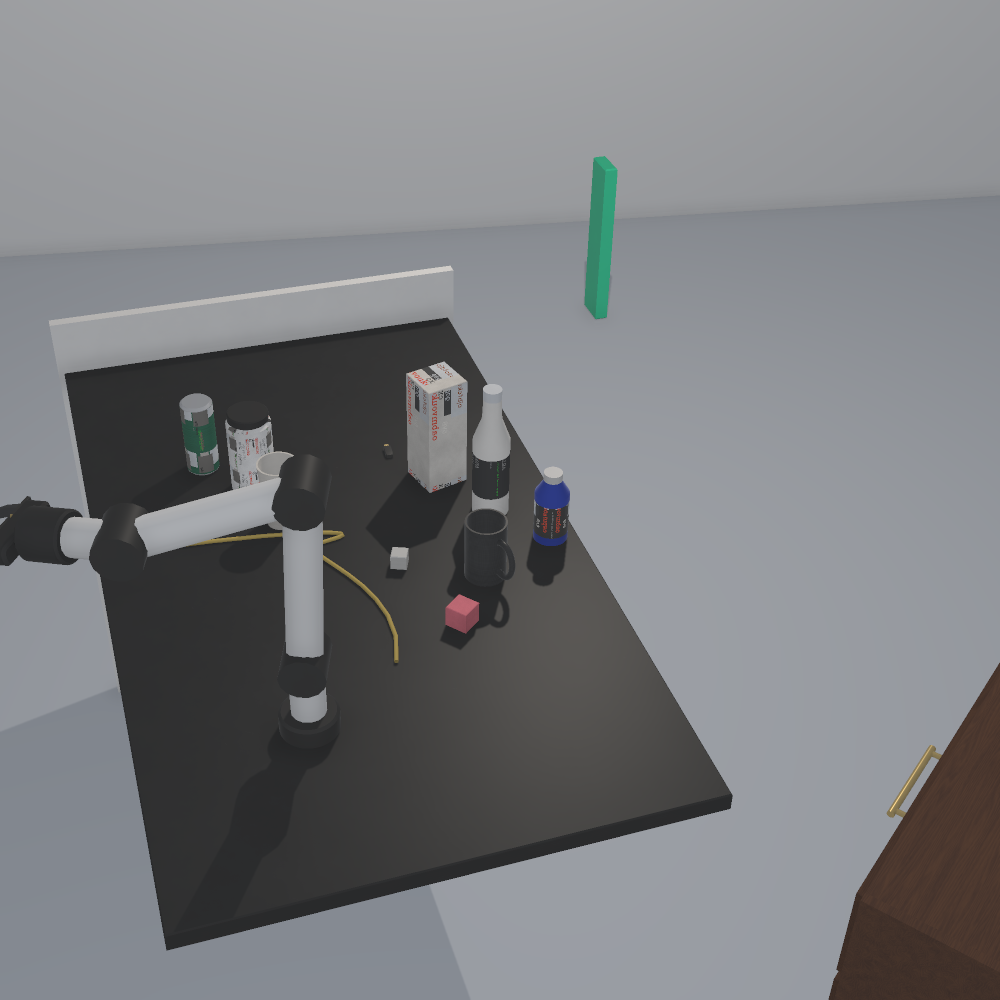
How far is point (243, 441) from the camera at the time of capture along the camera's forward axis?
91.96 inches

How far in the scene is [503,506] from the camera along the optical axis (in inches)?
93.48

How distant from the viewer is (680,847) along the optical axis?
2881 millimetres

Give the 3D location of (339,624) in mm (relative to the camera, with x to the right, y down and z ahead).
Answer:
(-237, 184, 2169)

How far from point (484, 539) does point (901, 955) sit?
2.714 ft

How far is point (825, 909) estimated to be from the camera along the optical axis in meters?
2.770

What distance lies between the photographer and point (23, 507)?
70.49 inches

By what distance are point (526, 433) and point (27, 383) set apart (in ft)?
4.688

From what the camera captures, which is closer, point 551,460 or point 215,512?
point 215,512

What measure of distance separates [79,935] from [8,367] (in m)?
2.047

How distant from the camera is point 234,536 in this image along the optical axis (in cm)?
233.0

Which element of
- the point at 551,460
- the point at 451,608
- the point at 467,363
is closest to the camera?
the point at 451,608

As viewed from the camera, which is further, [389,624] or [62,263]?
[62,263]

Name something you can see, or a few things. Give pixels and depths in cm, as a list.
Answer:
- block (462, 613): 214.1 cm
- bottle (491, 455): 230.3 cm

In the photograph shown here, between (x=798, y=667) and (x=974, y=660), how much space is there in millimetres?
407

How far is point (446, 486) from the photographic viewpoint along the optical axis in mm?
2446

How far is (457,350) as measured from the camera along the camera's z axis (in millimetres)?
2797

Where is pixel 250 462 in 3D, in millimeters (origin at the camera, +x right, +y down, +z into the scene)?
(-401, -60, 2361)
